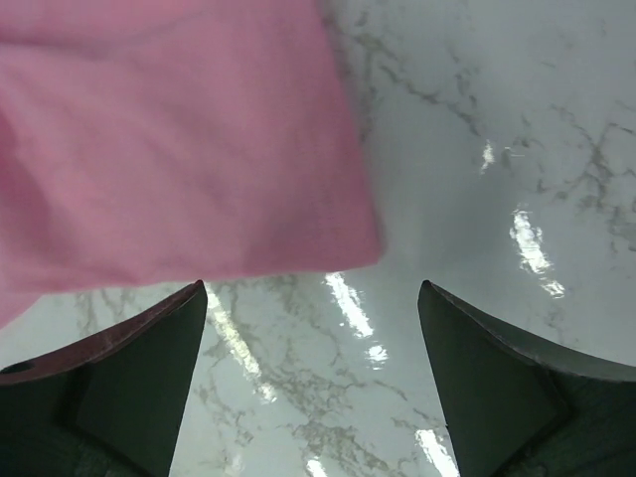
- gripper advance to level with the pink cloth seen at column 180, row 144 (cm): 6
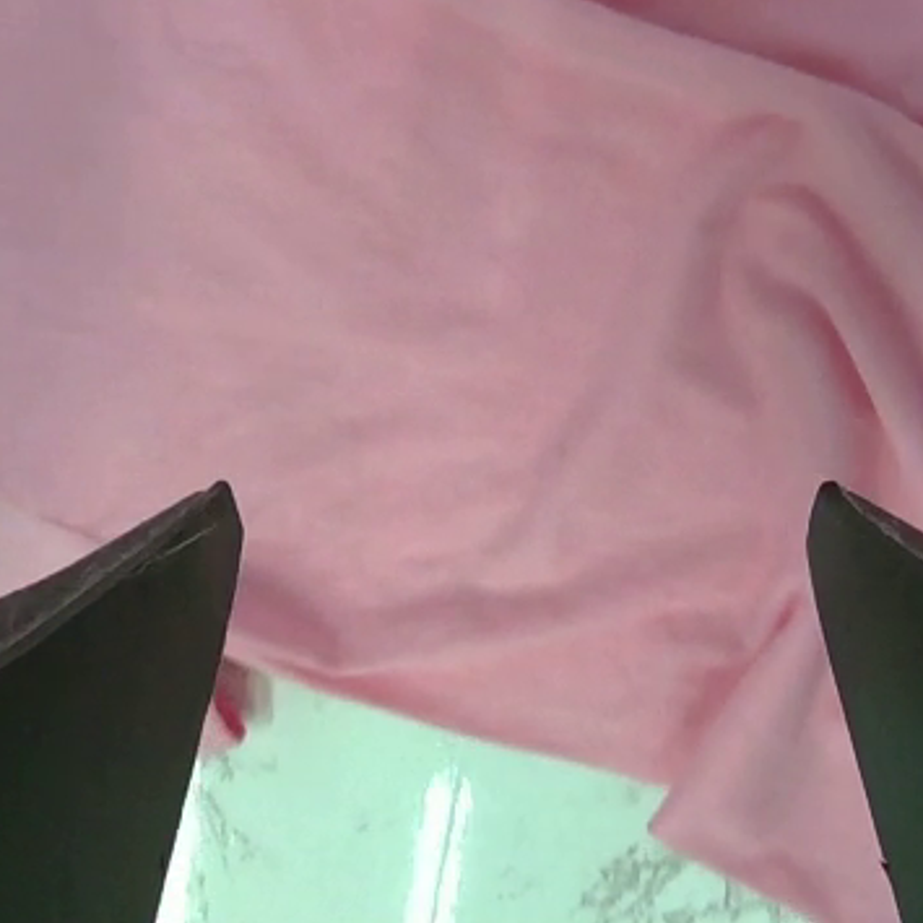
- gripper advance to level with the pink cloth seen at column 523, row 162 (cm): 13
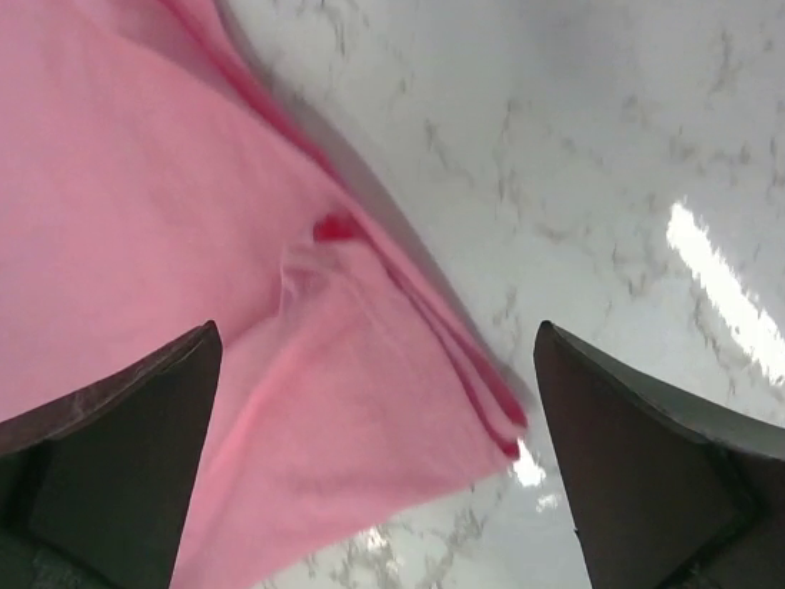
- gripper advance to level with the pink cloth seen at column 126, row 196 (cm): 12
